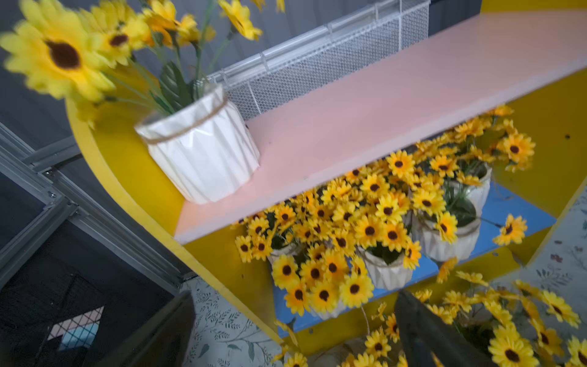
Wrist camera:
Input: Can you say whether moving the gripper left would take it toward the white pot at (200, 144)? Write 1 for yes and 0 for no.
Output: 1
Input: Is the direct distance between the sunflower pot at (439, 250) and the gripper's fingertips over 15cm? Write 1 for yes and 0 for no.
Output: 1
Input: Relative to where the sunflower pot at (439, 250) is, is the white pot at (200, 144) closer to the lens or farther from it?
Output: closer
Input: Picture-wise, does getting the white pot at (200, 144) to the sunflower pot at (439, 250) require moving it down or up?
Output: down
